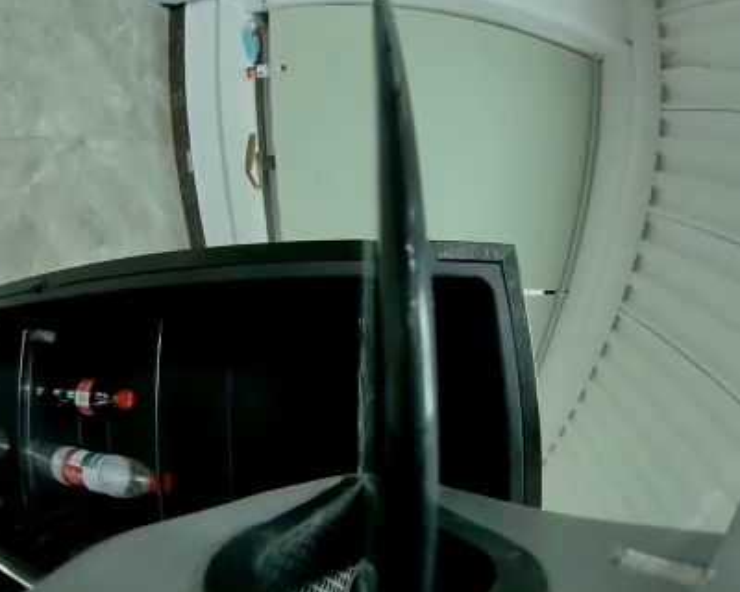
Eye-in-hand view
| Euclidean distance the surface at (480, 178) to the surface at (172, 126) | 1.8 meters |
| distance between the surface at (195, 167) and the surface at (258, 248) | 1.5 meters |
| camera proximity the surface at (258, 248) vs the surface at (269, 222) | the surface at (258, 248) |
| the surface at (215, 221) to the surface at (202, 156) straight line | 0.4 meters |
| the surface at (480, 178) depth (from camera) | 1.7 meters |
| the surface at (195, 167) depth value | 1.3 meters |
